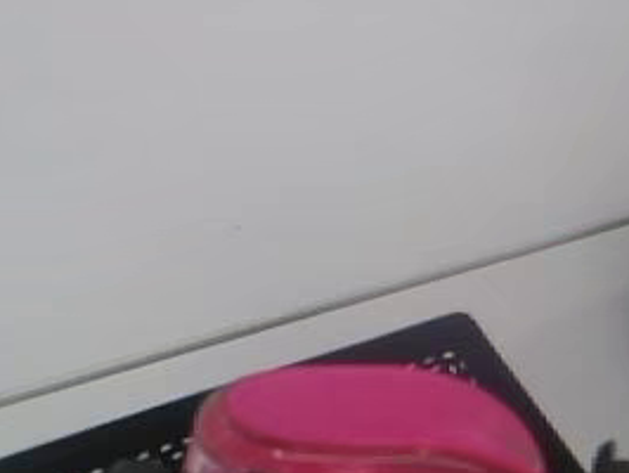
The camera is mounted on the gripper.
The estimated depth of pixel column 509, row 173 from the camera is 14.1 inches.
The range from the camera to pixel column 582, row 396 is 11.7 inches.
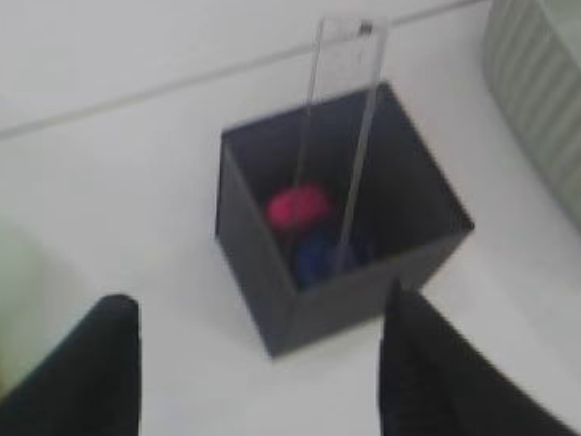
The estimated depth of pixel column 537, row 137 from the camera is 15.5 inches.
The range from the camera to pixel column 532, row 42 is 14.4 inches.
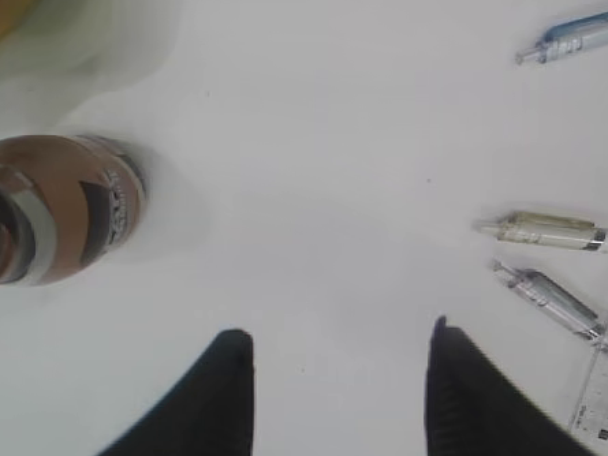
The estimated depth of pixel column 153, row 149 from the camera is 13.0 inches.
The range from the camera to pixel column 176, row 92 is 12.9 inches.
